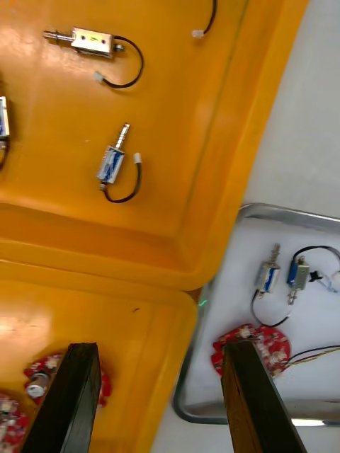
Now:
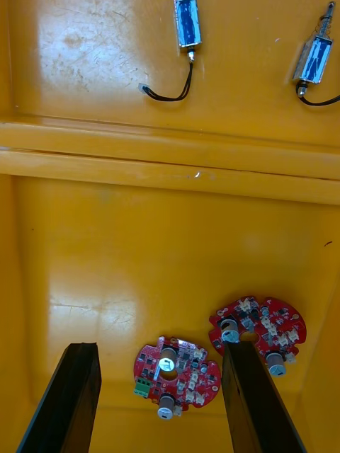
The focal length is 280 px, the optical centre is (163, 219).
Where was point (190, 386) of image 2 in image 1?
out of view
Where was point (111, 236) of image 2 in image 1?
out of view
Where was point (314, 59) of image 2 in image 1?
[109, 165]
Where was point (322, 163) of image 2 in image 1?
[82, 260]
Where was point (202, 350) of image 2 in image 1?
[12, 402]
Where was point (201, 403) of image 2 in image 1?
out of view
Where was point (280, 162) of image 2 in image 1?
[44, 256]
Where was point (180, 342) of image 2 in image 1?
out of view
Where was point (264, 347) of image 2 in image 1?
hidden
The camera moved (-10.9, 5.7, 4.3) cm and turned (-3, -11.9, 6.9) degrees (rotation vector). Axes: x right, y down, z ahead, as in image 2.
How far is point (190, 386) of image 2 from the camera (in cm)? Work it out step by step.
In image 1: out of view, so can't triangulate
Estimated depth ≈ 28.5 cm
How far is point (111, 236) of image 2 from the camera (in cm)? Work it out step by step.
In image 1: out of view, so can't triangulate
Estimated depth ≈ 25.2 cm
